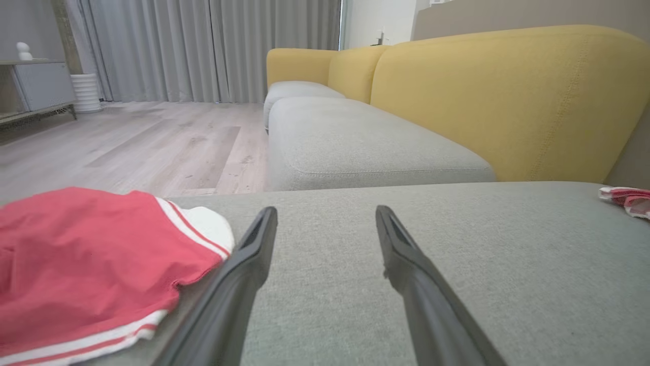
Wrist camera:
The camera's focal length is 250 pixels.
[request] Tell me if point (533, 49) is nearer to the camera than 90 centimetres.
[reply] Yes
[request] is the red garment located at (91, 264) further away than 32 centimetres from cam
[reply] No
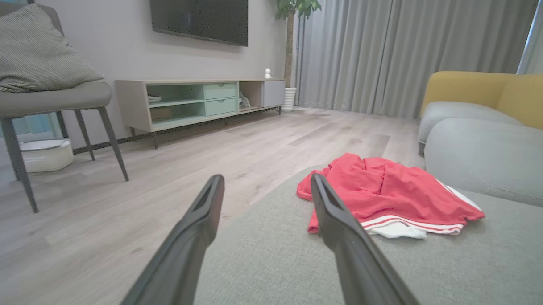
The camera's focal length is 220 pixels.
[request] Tell me if the chair located at (43, 95) is nearer to the camera than 40 centimetres.
[reply] No
[request] is the garment located at (391, 196) further away than 20 centimetres from cam
[reply] Yes
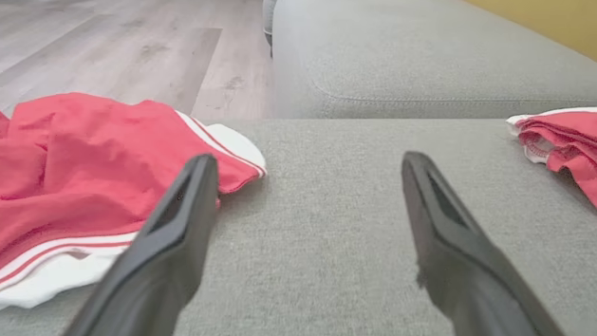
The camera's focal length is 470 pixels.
[request] Tell me if the red garment located at (3, 196) is nearer to the camera than 20 centimetres.
[reply] No
[request] is point (354, 230) further away than 60 centimetres from cam
[reply] No
